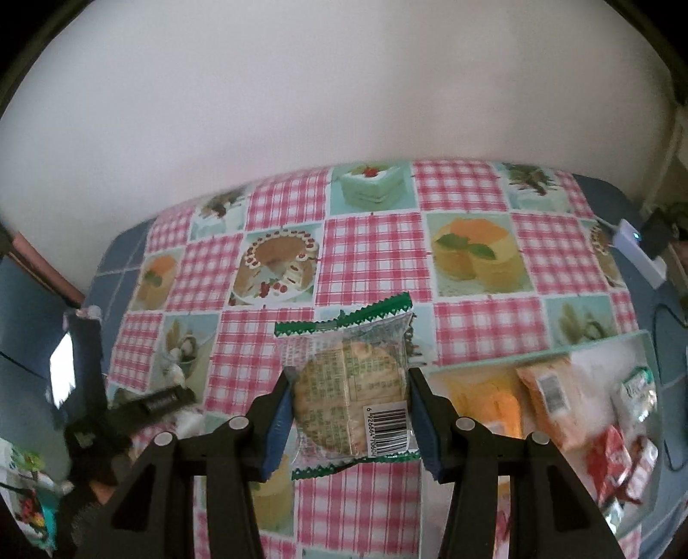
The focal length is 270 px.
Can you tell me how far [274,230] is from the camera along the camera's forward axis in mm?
346

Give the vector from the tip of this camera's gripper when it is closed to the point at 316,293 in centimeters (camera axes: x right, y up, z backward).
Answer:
(-3.7, 4.7, -16.1)

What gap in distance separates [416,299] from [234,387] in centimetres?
21.5

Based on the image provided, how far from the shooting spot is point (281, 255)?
0.33m

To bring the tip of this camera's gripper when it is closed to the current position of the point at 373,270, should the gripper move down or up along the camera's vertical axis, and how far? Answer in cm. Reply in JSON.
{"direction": "up", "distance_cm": 7.2}

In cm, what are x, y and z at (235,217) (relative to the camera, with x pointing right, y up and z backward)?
(-17.4, 13.2, -36.7)

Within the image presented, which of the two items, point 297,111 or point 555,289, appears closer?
point 555,289

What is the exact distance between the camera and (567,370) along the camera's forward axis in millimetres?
164

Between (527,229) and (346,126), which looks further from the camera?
(346,126)

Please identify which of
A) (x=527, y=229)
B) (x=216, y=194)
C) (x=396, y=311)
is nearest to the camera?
(x=396, y=311)

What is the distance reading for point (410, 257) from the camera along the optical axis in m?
0.29

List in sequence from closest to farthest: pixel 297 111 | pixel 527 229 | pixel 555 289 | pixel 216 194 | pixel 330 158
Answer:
pixel 555 289 → pixel 527 229 → pixel 297 111 → pixel 330 158 → pixel 216 194

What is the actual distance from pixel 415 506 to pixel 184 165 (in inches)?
23.84

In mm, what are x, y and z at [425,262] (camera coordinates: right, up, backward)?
(85, 45, -282)

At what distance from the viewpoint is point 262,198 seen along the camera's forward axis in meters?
0.36

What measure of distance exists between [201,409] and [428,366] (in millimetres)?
249

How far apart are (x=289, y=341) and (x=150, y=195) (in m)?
0.58

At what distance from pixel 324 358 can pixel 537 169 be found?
44.2cm

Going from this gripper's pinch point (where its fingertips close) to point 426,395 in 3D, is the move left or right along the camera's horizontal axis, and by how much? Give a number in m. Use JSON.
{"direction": "right", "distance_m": 0.028}

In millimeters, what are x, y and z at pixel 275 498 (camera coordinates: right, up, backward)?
(-70, -185, -194)

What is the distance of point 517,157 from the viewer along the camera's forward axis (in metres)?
0.32

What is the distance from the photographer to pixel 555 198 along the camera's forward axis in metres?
0.28

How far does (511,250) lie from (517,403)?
0.606 ft

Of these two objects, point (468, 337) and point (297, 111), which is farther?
point (297, 111)

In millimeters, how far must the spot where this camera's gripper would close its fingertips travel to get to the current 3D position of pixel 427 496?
134

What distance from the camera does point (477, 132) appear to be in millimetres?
303

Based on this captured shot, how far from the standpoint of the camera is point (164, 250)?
1.280ft
